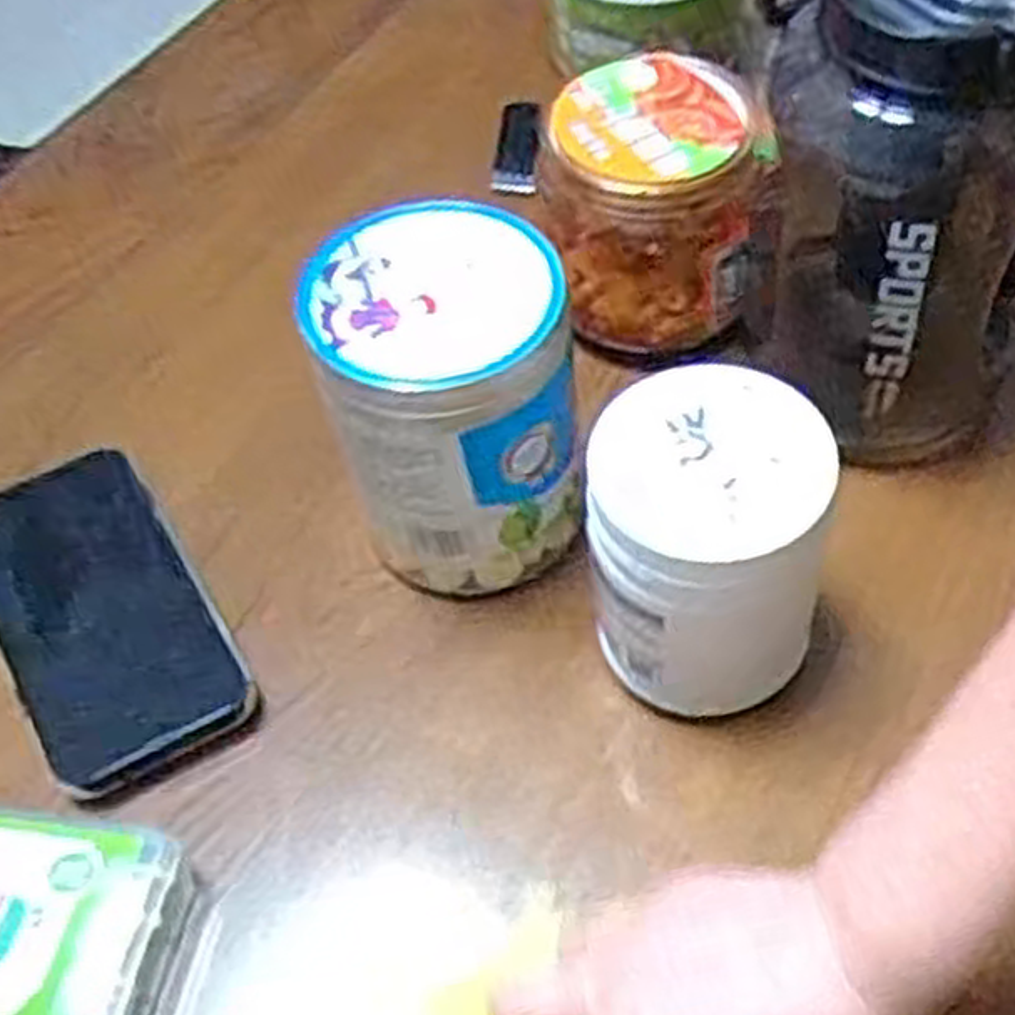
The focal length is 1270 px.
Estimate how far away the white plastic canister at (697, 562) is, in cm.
49.4
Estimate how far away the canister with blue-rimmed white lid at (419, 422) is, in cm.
52.0
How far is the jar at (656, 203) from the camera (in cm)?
60.6
